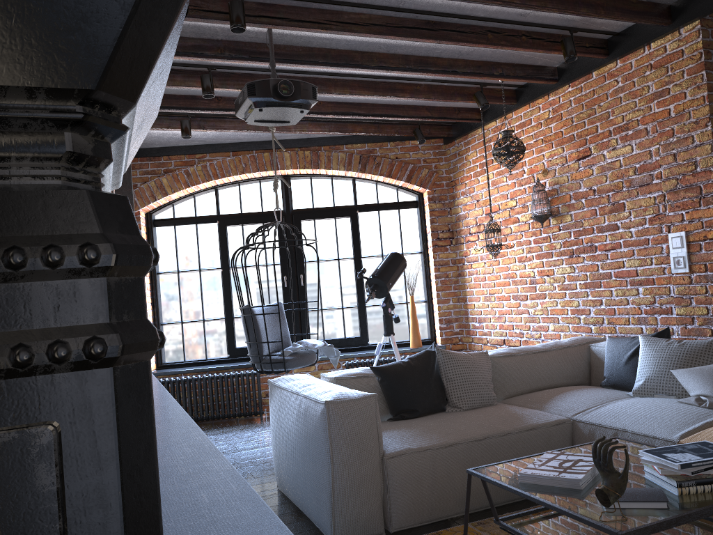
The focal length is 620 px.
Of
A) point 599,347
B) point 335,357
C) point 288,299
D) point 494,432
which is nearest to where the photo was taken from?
point 494,432

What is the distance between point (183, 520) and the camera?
795 millimetres

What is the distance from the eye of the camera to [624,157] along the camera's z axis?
4.28 meters

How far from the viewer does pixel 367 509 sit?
109 inches

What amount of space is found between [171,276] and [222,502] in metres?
43.4

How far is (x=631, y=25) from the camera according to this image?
408 cm

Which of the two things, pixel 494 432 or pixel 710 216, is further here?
pixel 710 216

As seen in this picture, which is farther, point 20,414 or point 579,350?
point 579,350

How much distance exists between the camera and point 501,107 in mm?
5423

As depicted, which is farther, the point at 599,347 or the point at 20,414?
the point at 599,347

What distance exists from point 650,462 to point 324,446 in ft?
4.46

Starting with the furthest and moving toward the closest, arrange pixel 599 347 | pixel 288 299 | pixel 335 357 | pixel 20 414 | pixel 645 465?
pixel 288 299, pixel 335 357, pixel 599 347, pixel 645 465, pixel 20 414

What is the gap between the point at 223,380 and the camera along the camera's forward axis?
241 inches

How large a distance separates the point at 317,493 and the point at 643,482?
142 cm

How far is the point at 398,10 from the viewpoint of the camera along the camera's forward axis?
356 centimetres

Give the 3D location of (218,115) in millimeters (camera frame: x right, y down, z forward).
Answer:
(-1171, -1317, 5231)

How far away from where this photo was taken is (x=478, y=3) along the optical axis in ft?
10.9

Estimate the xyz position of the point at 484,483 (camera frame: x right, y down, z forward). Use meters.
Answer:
(0.49, 0.80, 2.34)

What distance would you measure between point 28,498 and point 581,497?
204 cm

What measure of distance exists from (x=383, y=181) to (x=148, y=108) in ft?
20.7

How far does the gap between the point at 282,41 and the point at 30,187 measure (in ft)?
12.9

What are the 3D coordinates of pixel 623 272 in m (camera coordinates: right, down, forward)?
(1.88, 0.01, 4.34)

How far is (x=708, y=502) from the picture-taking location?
1833mm
